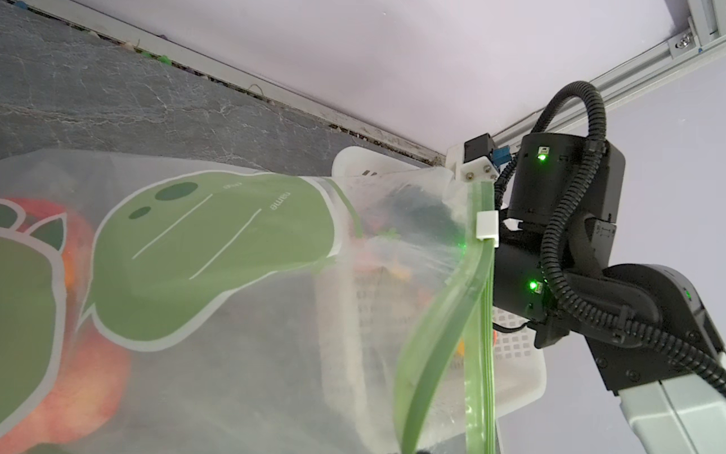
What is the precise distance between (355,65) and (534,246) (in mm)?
333

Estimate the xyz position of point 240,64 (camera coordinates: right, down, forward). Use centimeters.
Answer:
(-13.7, -17.2, 46.6)

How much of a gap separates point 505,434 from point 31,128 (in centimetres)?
69.4

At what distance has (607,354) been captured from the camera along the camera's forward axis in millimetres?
199

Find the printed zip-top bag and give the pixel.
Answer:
[213, 256]

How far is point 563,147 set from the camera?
236 mm

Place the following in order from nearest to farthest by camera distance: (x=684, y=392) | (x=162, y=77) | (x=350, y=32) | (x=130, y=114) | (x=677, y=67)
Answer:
(x=684, y=392) < (x=130, y=114) < (x=162, y=77) < (x=350, y=32) < (x=677, y=67)

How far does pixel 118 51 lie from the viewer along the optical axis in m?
0.37

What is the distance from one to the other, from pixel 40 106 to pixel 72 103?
0.068 ft

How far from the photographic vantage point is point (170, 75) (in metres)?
0.39

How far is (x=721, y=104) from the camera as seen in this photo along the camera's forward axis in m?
0.46

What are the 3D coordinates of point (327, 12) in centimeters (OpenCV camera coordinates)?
(-3.3, -20.6, 41.6)

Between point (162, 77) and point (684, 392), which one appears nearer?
point (684, 392)

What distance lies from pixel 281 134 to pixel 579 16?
373 millimetres

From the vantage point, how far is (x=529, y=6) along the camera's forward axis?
1.403ft

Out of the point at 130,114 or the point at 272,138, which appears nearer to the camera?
the point at 130,114

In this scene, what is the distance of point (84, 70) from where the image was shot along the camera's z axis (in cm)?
34.5

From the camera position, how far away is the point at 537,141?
0.24 m
